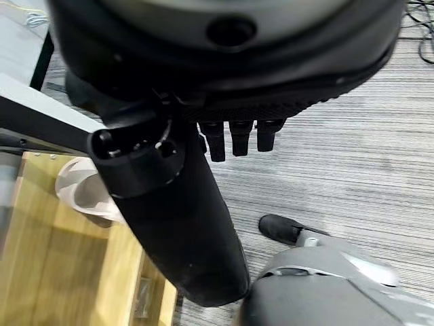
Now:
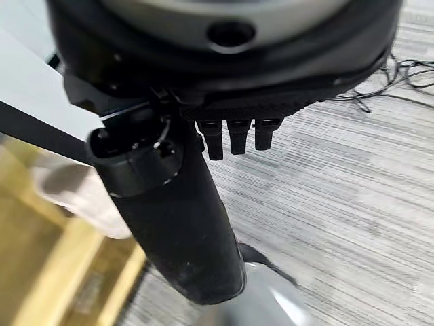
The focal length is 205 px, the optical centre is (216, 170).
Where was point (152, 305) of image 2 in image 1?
hidden
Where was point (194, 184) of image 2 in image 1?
on the gripper
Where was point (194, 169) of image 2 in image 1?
on the gripper
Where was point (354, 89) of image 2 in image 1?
hidden
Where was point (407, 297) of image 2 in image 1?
out of view
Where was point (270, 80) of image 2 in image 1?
on the gripper
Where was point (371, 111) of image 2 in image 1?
hidden
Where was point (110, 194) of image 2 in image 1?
on the gripper
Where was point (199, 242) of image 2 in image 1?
on the gripper
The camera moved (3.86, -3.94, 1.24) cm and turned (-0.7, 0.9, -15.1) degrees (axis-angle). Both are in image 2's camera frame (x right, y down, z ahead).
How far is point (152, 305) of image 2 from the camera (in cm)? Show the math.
Match in image 1: hidden, so can't triangulate
Depth ≈ 54.3 cm
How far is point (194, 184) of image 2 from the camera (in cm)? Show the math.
Match in image 1: it moves with the camera, so can't triangulate
Depth ≈ 6.0 cm
